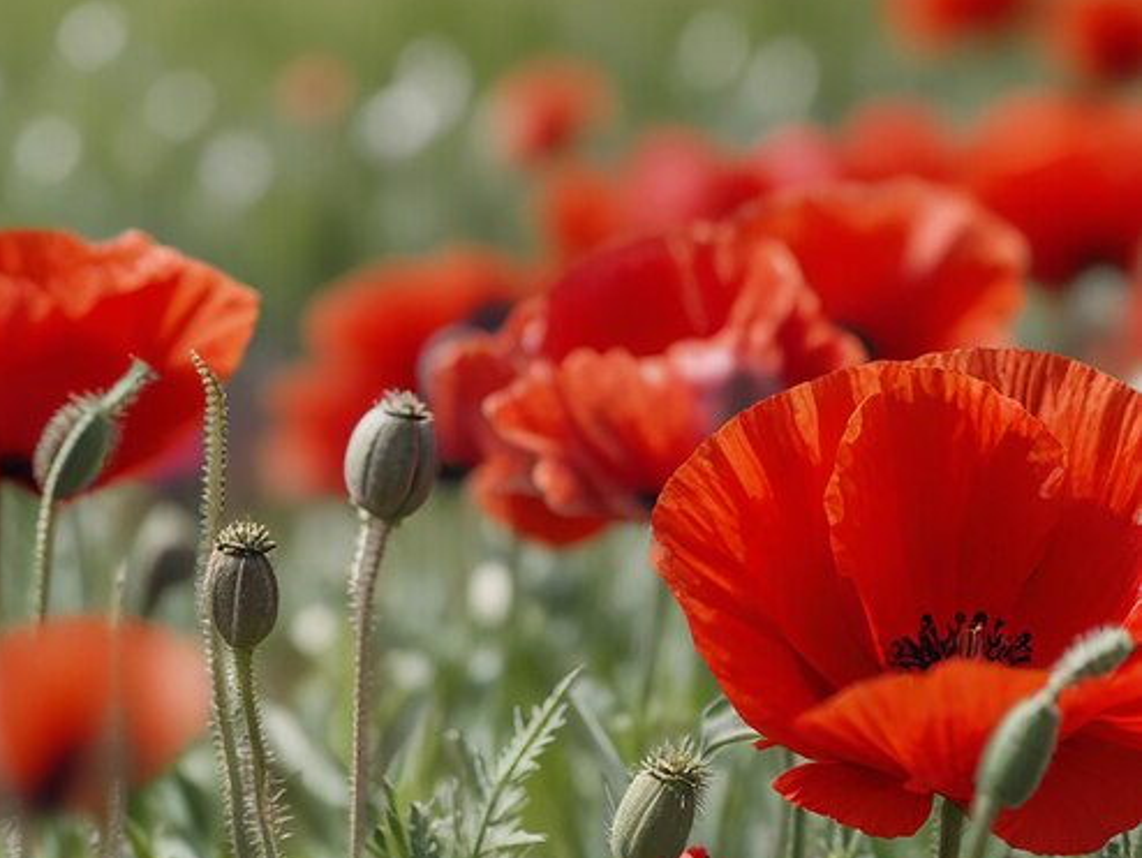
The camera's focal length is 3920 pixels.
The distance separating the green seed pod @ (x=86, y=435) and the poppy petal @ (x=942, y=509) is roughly 0.131 m.
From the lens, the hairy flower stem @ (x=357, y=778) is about 0.618 m away.
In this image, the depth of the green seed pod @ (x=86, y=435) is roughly 0.598 m.
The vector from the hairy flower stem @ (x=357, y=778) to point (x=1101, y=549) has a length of 0.121 m.
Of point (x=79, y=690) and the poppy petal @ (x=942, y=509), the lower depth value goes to point (x=79, y=690).
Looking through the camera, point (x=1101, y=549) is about 0.598 m away.
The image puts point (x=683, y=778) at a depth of 0.567 m.
